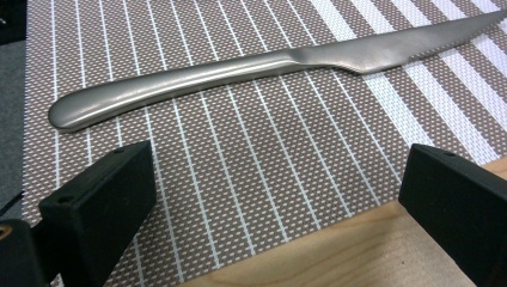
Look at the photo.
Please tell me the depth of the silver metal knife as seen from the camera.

10.8 cm

